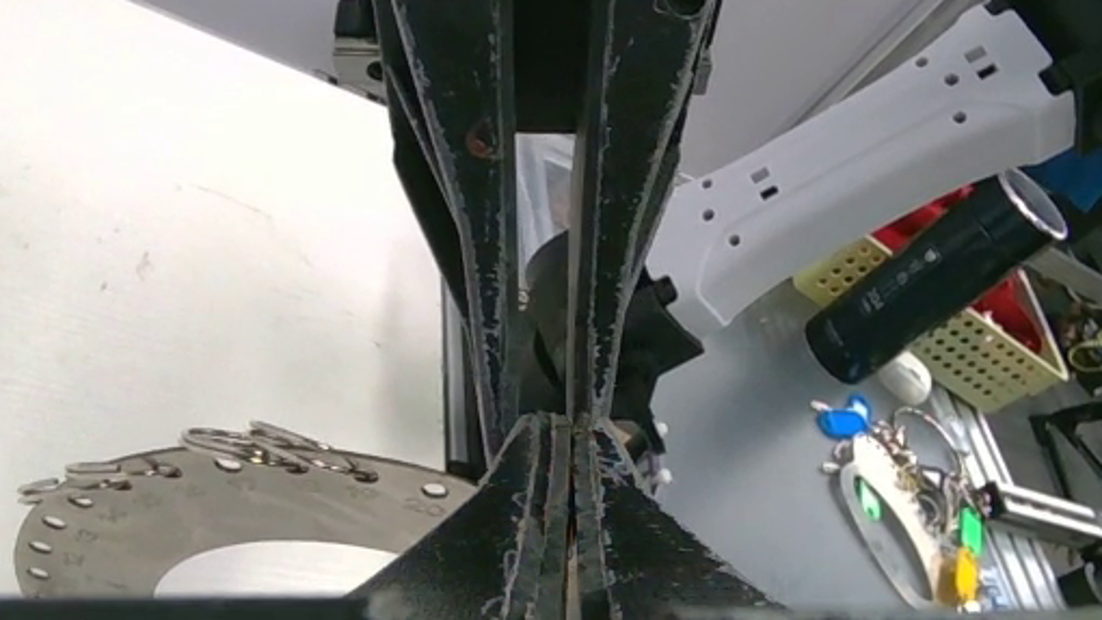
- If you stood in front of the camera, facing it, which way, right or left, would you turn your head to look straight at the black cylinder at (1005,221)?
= left
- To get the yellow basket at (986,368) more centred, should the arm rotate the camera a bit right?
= yes
